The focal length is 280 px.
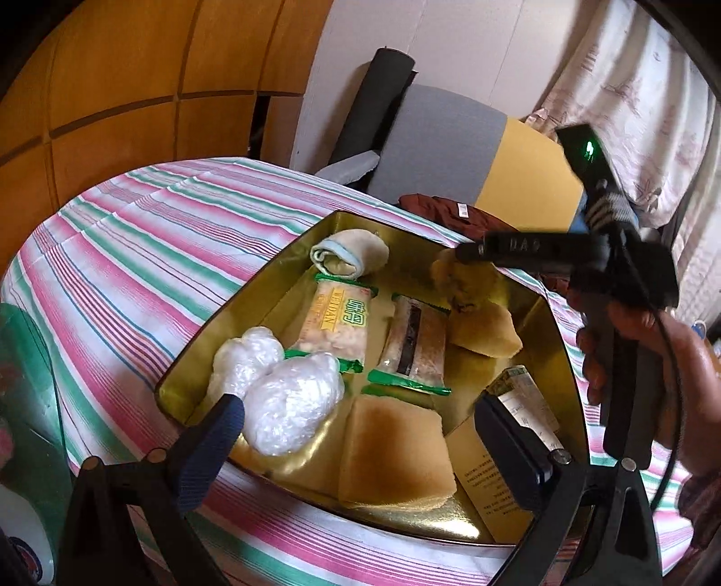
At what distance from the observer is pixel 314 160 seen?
1.231 metres

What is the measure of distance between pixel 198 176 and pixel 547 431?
24.46 inches

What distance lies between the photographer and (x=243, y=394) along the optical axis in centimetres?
13.8

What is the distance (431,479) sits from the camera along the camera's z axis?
0.120 metres

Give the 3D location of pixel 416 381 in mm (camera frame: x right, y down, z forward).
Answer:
(42, 48, 194)

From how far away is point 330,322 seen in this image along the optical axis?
20.9cm

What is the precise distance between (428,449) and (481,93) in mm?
1292

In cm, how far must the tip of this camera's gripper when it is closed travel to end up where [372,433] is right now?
3.2

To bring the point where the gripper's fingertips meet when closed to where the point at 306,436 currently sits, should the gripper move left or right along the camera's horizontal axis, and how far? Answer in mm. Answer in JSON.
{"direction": "left", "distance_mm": 28}

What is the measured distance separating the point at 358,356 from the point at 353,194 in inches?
15.17

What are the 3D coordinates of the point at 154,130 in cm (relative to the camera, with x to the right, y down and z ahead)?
(-52.6, -47.5, 44.2)

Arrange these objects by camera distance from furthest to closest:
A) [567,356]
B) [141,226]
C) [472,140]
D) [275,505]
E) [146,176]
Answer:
[472,140] → [146,176] → [141,226] → [567,356] → [275,505]

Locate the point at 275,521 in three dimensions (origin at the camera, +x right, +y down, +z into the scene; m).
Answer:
(-0.047, 0.116, 0.118)

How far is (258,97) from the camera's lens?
74.6 cm

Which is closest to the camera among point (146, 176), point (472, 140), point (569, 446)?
point (569, 446)

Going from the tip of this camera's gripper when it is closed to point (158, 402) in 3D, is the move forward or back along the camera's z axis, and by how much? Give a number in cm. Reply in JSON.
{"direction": "back", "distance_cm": 2.7}

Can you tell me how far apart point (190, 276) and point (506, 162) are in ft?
3.274

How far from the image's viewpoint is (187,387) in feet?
0.444

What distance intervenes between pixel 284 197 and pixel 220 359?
34.5 cm

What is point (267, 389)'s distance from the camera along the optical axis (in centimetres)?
13.7

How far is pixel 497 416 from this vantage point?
88 mm

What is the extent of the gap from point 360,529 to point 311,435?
6.6cm

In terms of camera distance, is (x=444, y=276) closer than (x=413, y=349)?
No

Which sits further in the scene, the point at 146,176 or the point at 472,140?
the point at 472,140

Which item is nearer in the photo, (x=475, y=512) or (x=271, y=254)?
(x=475, y=512)

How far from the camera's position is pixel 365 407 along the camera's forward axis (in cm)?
15.6

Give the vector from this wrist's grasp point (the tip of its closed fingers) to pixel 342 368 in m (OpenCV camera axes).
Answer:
(-0.011, 0.002, 0.059)
